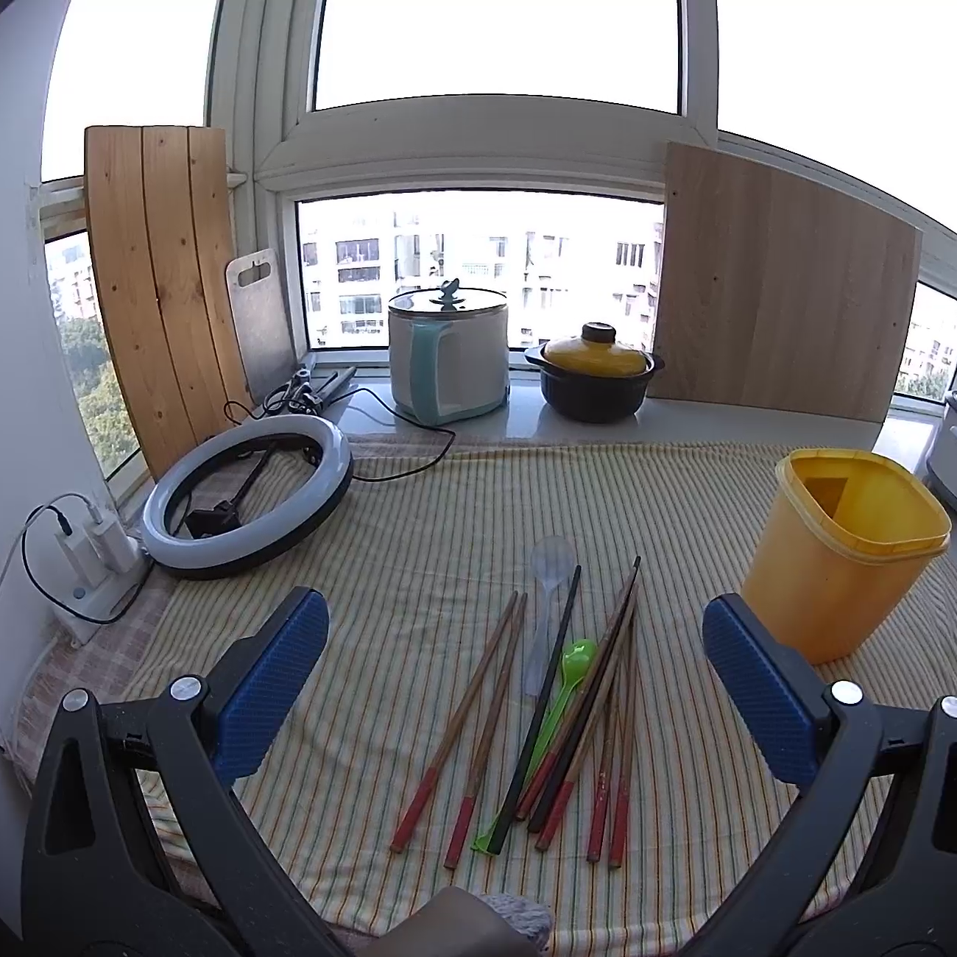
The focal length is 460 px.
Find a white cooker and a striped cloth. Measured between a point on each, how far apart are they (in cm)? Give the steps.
White cooker: pixel (447, 354), depth ≈ 53.4 cm
Striped cloth: pixel (400, 590), depth ≈ 35.1 cm
Gap in the image plane ≈ 23.5 cm
Depth gap = 53.4 - 35.1 = 18.3 cm
Total distance = sqrt(gap in the image plane^2 + depth gap^2) = sqrt(23.5^2 + 18.3^2) = 29.8 cm
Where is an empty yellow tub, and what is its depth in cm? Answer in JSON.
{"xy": [845, 553], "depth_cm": 20.4}
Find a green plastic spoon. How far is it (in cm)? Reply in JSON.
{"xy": [562, 700], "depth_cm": 27.4}
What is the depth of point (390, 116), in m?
0.51
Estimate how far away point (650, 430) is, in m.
0.61
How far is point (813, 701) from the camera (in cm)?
5.8
